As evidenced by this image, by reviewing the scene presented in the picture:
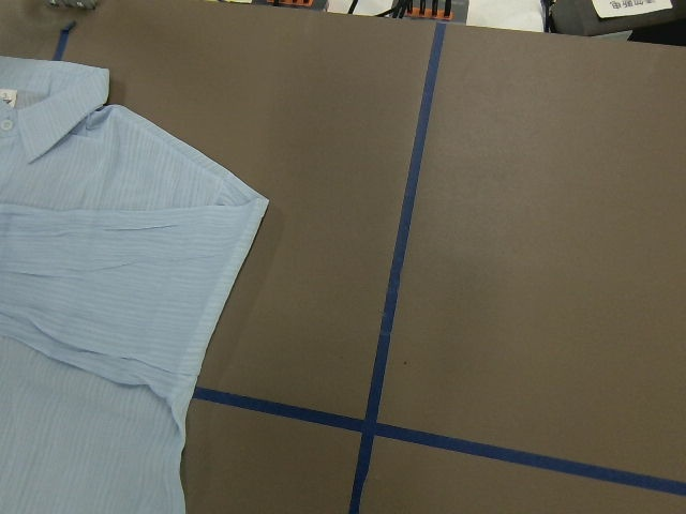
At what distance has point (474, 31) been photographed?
1.639 ft

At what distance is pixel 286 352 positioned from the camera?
0.431 metres

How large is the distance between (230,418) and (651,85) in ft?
1.614

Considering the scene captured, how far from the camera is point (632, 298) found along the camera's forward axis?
419 millimetres

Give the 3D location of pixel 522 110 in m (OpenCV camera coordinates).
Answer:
(0.170, -0.138, 0.473)

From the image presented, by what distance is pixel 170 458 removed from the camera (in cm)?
40.9

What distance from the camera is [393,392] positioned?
1.361ft

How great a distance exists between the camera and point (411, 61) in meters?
0.497

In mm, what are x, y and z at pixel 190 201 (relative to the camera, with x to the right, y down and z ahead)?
(-148, -52, 477)

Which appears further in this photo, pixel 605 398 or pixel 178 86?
pixel 178 86

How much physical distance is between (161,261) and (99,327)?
8.0cm

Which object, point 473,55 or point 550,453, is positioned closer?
point 550,453

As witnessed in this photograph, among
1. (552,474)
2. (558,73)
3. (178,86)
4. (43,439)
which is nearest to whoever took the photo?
(552,474)

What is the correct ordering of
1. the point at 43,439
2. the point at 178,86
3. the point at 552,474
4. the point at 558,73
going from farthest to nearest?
the point at 178,86 > the point at 558,73 > the point at 43,439 > the point at 552,474

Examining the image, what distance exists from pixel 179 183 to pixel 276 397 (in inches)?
8.89

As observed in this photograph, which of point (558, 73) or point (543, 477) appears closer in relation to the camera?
point (543, 477)

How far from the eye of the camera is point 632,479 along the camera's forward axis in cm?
38.3

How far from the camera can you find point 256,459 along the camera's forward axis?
0.409 m

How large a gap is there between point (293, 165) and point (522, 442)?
31.6 cm

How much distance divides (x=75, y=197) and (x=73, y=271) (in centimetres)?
7.6

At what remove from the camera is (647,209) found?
0.438m

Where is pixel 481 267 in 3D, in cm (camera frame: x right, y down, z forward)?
(12.1, 1.0, 43.7)

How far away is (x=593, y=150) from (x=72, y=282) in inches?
19.67
